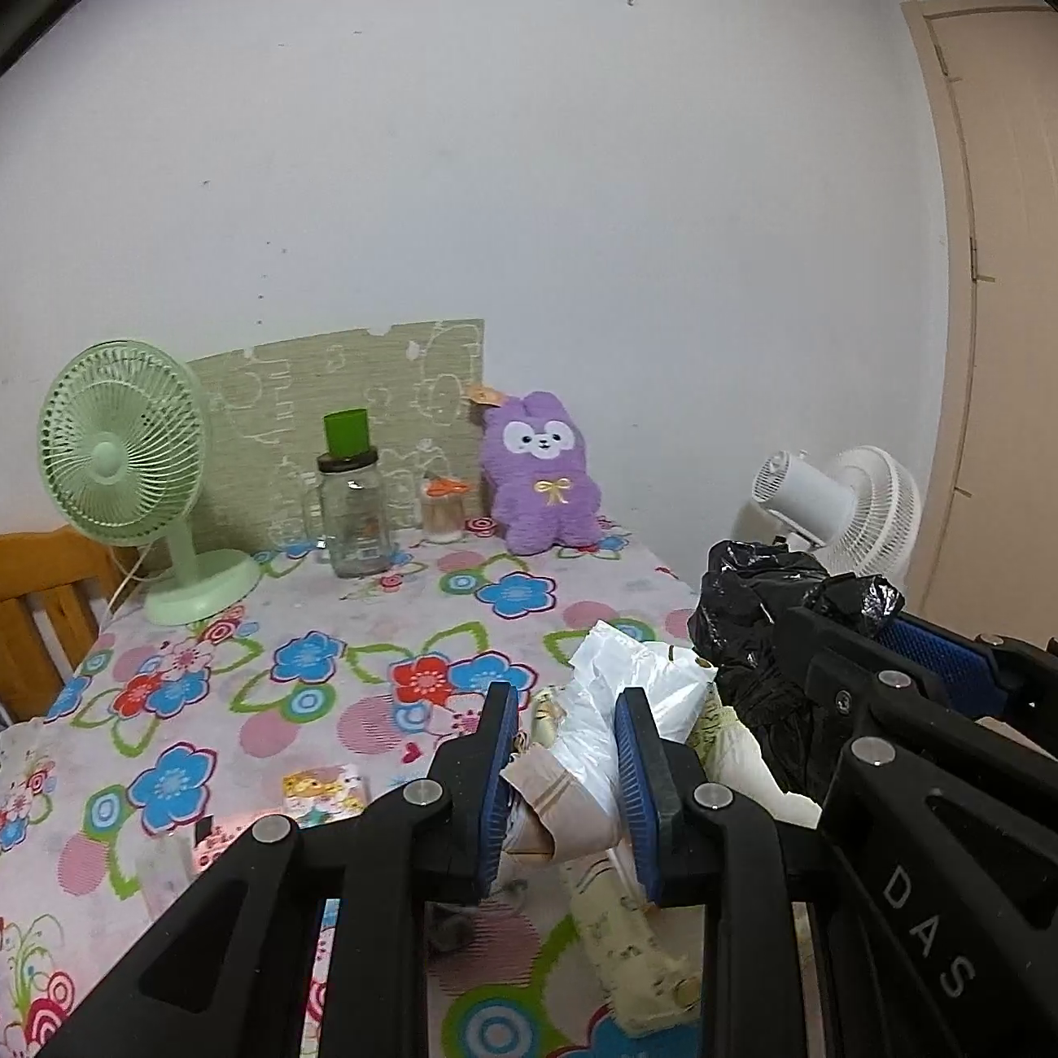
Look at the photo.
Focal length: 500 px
(1) Using a camera frame where z increases straight out from the lens, is the z value of the purple plush rabbit larger than that of the green desk fan?
[A] no [B] yes
Solution: B
(2) If image x increased to the left instead, would the x of the green desk fan minus the x of the purple plush rabbit be negative or positive?
[A] negative [B] positive
Solution: B
(3) Say someone nudges the green desk fan straight away from the middle of the picture. Would it slide right or left?
[A] left [B] right
Solution: A
(4) Should the photographer's focus distance for the green desk fan be set nearer or farther compared with that for the purple plush rabbit?
[A] farther [B] nearer
Solution: B
